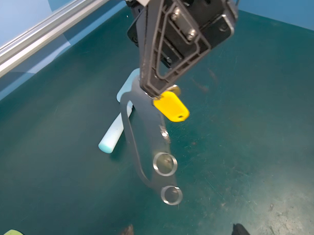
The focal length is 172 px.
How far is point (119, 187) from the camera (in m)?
0.297
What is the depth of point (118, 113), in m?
0.367
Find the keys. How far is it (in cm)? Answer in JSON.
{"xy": [171, 106], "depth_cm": 13.4}
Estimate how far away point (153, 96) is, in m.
0.131
